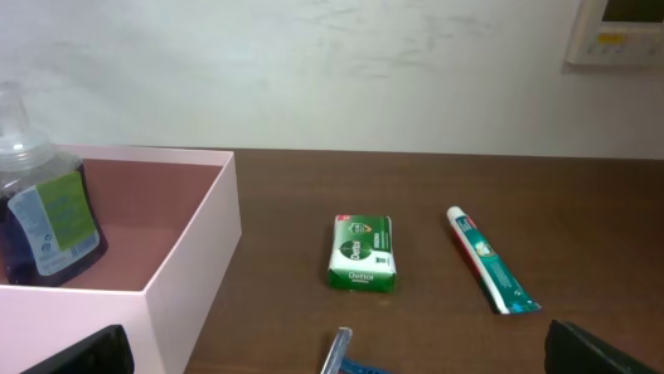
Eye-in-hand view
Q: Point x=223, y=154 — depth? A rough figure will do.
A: 38 centimetres
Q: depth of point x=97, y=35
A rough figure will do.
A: 55 centimetres
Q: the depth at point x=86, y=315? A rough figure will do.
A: 22 centimetres
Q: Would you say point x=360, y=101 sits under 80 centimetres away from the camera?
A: yes
